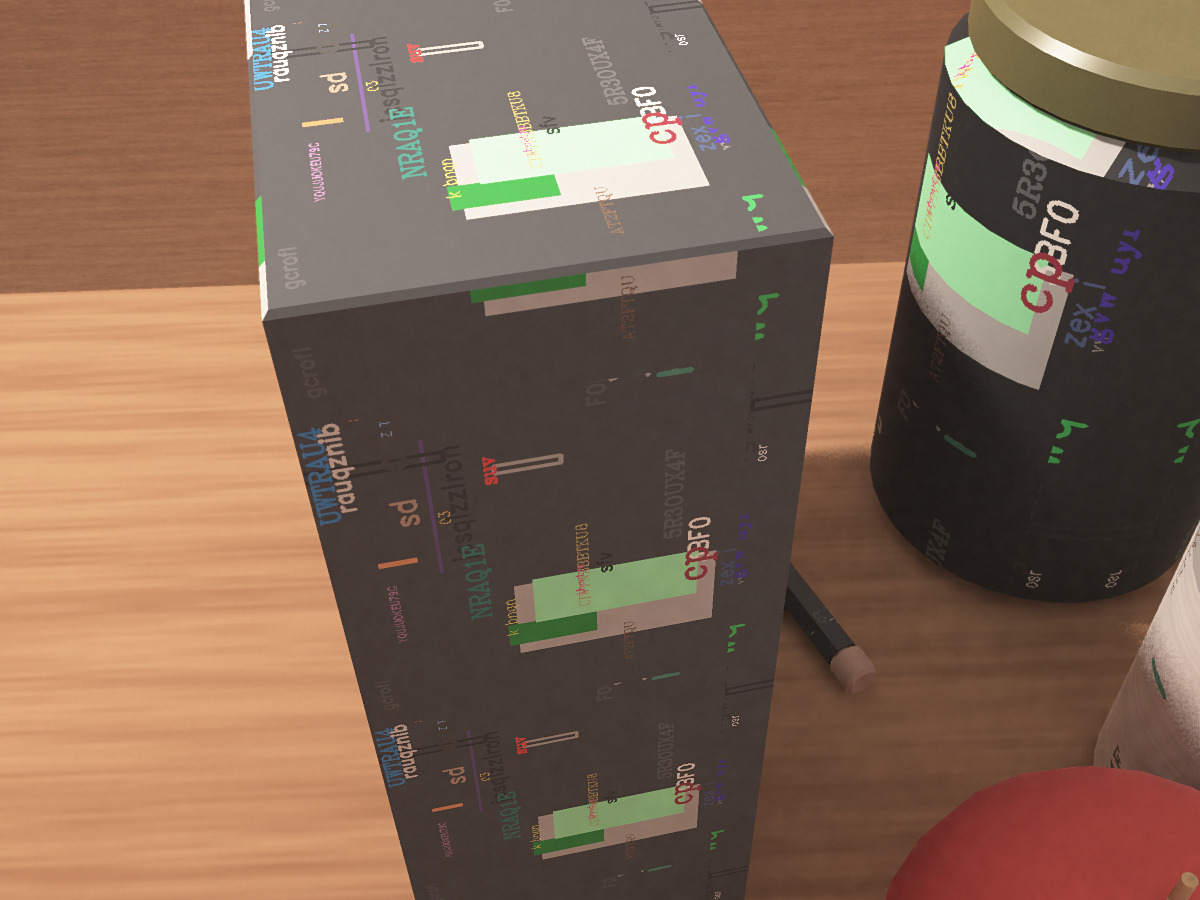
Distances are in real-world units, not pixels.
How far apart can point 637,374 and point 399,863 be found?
18.3cm

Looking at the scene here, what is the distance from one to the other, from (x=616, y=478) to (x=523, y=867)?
3.87 inches

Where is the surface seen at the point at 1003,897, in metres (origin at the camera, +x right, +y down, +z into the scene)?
(0.066, 0.073, 0.215)

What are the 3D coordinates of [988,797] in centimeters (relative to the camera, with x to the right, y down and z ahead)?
(7.1, 6.3, 23.8)

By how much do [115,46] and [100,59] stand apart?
4.8 cm

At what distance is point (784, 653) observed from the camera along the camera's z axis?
33.5 cm

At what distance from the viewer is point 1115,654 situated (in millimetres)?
333

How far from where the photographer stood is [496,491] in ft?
0.531

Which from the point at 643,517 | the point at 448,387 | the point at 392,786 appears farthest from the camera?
the point at 392,786

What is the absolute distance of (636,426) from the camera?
0.159m

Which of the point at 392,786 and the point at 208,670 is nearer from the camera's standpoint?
the point at 392,786

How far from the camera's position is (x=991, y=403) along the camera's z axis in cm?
30.2

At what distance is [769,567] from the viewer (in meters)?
0.185

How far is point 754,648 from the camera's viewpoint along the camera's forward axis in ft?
0.651

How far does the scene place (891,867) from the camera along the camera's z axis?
0.294m

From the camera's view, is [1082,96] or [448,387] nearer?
[448,387]

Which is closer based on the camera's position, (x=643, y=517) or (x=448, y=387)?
(x=448, y=387)

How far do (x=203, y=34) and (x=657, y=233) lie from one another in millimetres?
2478

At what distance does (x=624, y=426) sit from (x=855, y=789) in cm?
18.0

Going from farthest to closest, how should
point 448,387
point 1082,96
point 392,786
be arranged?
point 1082,96 > point 392,786 > point 448,387

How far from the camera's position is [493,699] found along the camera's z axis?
0.193 m

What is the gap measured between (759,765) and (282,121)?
0.430 ft

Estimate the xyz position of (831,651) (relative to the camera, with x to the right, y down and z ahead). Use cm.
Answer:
(5.8, 5.0, 32.6)
